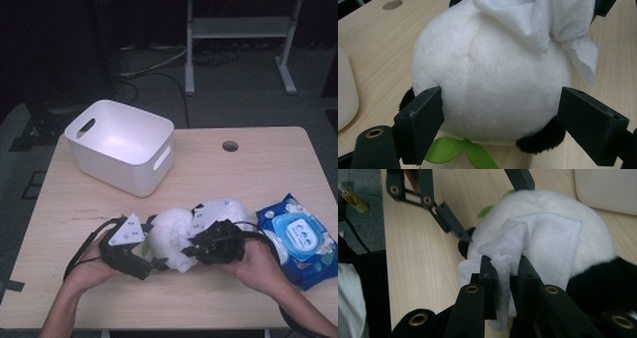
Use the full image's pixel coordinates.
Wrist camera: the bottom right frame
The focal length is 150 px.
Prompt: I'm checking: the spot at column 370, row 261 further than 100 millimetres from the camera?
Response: Yes.

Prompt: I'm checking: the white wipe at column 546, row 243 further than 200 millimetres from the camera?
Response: No.

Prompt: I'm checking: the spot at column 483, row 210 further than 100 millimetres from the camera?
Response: Yes.

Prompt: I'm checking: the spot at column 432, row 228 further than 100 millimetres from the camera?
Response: Yes.

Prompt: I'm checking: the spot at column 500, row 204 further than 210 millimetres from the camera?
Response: No.

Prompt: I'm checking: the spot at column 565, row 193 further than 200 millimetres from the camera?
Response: Yes.

